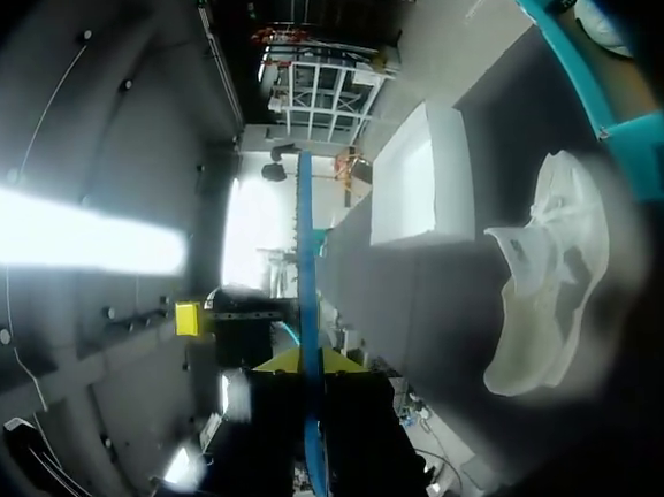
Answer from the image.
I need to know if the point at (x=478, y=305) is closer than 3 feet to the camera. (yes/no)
yes
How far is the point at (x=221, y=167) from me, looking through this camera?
15 feet
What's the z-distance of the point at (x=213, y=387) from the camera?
14 feet
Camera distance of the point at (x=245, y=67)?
12 feet
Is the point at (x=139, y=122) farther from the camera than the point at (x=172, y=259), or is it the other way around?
the point at (x=172, y=259)
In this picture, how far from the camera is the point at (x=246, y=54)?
10 feet
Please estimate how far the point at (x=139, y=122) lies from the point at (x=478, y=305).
12 feet
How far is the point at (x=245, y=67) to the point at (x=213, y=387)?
22 feet
